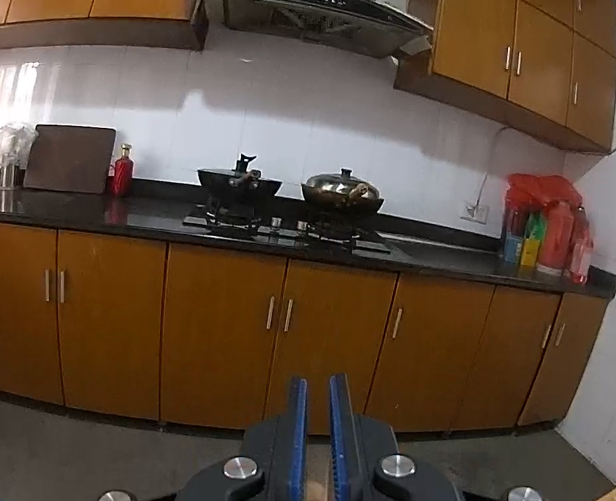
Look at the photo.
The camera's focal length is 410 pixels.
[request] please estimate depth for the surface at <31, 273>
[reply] Looks like 1.15 meters.
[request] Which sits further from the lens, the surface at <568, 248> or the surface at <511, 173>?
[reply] The surface at <511, 173> is deeper.
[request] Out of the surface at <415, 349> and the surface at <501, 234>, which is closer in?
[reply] Going with the surface at <415, 349>.
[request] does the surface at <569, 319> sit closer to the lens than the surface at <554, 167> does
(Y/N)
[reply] Y
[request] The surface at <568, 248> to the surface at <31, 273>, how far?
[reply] I'd say 2.25 meters.
